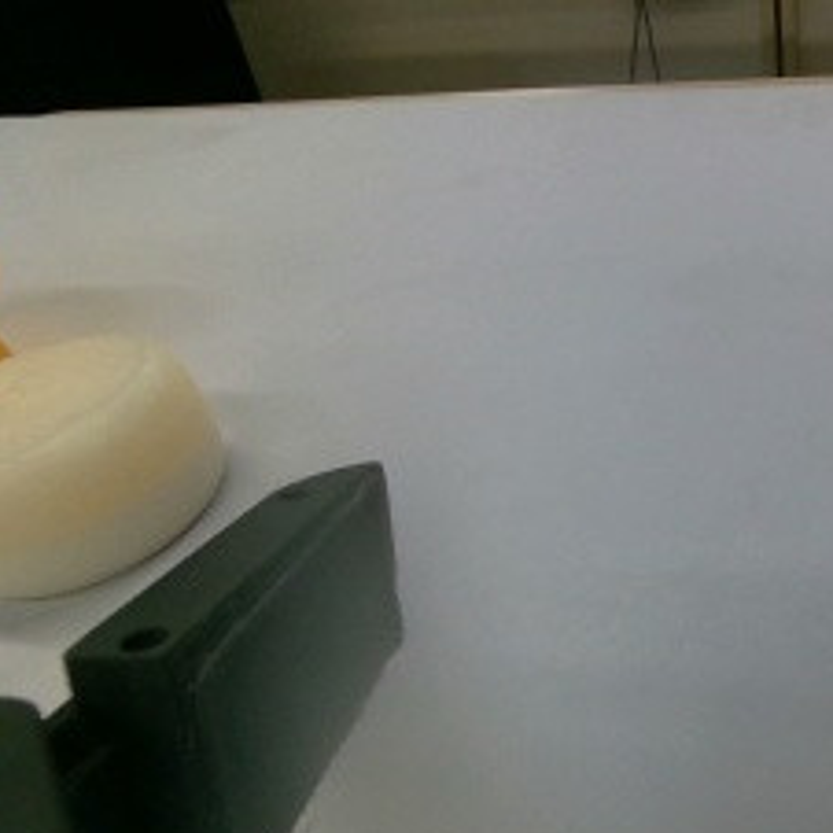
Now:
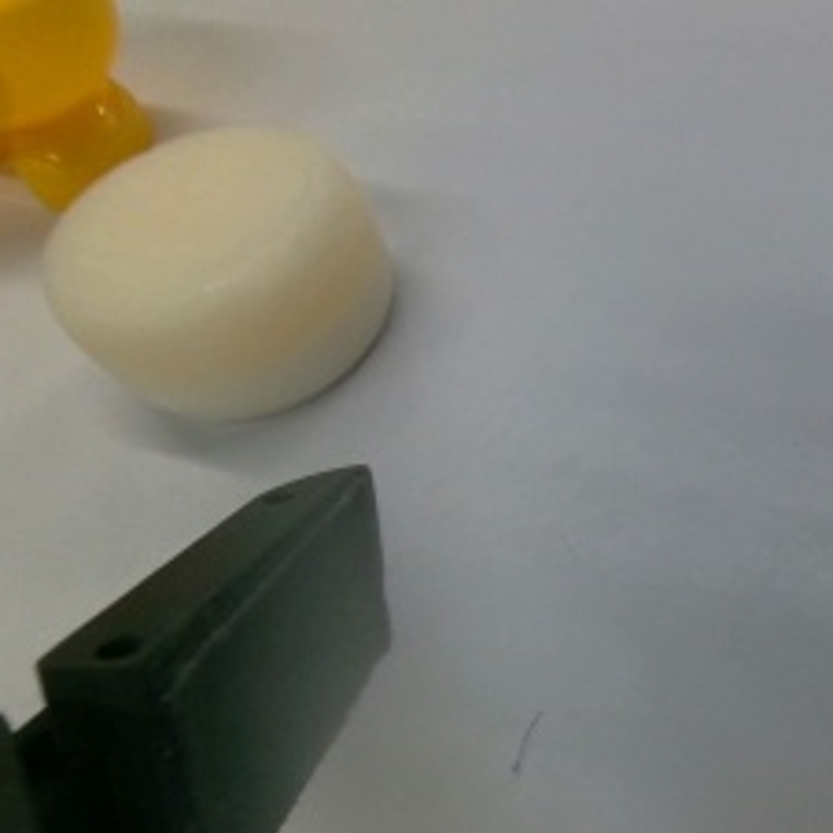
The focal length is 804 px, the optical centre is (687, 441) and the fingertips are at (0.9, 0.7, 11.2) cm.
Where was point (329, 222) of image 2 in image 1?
[156, 396]
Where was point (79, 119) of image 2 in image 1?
out of view
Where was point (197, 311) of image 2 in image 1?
[9, 477]
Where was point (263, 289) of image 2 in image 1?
[80, 454]
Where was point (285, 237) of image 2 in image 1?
[108, 411]
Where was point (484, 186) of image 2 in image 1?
[322, 383]
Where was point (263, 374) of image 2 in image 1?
[76, 537]
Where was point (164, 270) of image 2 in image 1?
out of view
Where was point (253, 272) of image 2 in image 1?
[71, 441]
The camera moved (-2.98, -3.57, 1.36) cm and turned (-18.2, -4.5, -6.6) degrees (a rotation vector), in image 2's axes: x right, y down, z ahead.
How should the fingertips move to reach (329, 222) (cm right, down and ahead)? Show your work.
Match in image 1: (156, 396)
Lens distortion: small
Without the rotation = (156, 396) rotated by (18.2, 4.5, 6.6) degrees = (227, 74)
Shift in y = 74 − 222 = -148 px
Pixels from centre = 74 − 441 = -367 px
Depth = (focal length × move down − pixels from centre × move ahead) / shift = (804 × (-3.57) − (-367) × 1.36) / (-148) = (-2870.28 − (-499.12)) / (-148) = -2371.16 / (-148) = 16.0 cm
Right of the camera = (x − centre x) × depth / focal length = (329 − 687) × 16.0 / 804 = -7.1 cm
Down from the camera = (y − centre y) × depth / focal length = (222 − 441) × 16.0 / 804 = -4.4 cm
Offset = (right, down, depth) − fingertips = (-7.1, -4.4, 16.0) − (0.9, 0.7, 11.2) = (-8.0, -5.1, 4.8) cm
Between the fingers? no
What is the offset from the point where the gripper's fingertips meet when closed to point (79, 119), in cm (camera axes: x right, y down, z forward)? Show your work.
Match in image 1: out of view, so can't triangulate
Depth by eye ≈ 22.3 cm
Right of the camera ≈ -17.1 cm
Down from the camera ≈ -9.0 cm
Offset = (right, down, depth) − fingertips = (-17.1, -9.0, 22.3) − (0.9, 0.7, 11.2) = (-18.0, -9.7, 11.1) cm
Between the fingers? no
